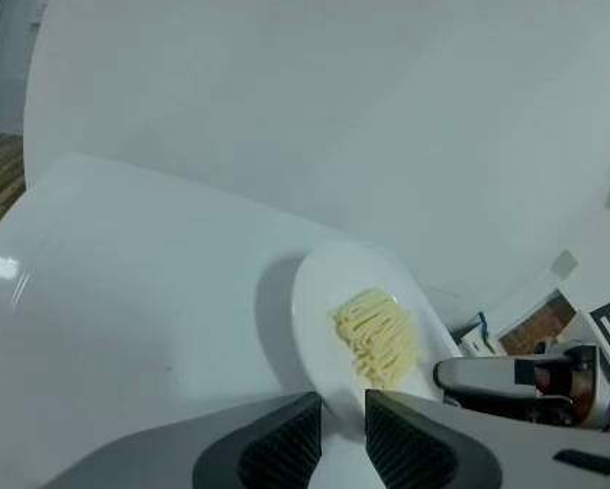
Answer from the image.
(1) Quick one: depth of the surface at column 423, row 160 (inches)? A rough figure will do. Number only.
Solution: 15
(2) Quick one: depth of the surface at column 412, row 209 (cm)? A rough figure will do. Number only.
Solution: 47
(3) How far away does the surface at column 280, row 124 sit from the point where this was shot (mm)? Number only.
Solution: 319
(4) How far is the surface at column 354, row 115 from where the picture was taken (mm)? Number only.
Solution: 326
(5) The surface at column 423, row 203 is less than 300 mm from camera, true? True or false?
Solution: false
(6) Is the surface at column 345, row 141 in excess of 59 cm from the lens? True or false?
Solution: false
